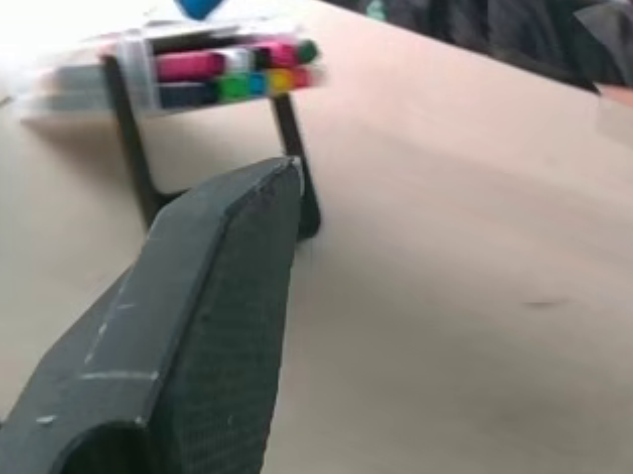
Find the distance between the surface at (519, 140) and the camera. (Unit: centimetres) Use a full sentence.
From where the picture was taken, the surface at (519, 140) is about 49.4 centimetres away.
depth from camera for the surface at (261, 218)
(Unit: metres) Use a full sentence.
The depth of the surface at (261, 218) is 0.088 metres.
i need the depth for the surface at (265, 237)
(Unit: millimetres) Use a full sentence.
The camera is separated from the surface at (265, 237) by 88 millimetres.
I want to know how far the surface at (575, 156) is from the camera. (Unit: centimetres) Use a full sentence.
The depth of the surface at (575, 156) is 49.3 centimetres.
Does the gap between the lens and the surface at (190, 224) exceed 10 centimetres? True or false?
False.
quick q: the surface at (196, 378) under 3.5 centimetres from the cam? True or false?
False.
